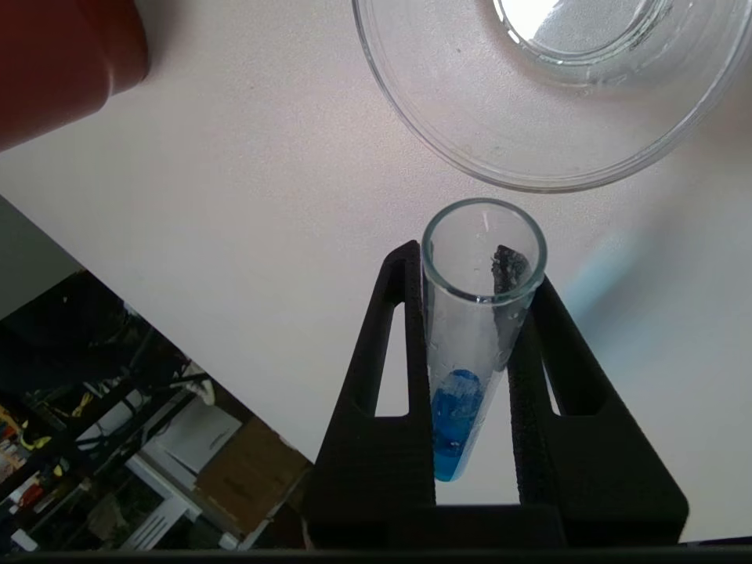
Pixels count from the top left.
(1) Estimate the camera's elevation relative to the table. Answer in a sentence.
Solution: The camera is at 15.7 centimetres.
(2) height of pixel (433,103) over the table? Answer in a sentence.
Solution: Its height is 3.3 centimetres.
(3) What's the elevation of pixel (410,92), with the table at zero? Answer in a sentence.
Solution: It's 3.8 centimetres up.
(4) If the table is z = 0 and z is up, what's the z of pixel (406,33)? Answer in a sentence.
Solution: It's 3.2 centimetres up.
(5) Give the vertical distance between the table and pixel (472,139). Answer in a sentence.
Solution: It's 3.2 centimetres up.
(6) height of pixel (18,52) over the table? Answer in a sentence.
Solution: Its height is 6.0 centimetres.
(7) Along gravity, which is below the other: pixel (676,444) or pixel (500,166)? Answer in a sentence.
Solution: Pixel (676,444) is lower.
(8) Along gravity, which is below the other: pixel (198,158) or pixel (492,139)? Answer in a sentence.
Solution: It's pixel (198,158).
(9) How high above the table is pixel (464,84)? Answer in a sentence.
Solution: Its height is 1.8 centimetres.
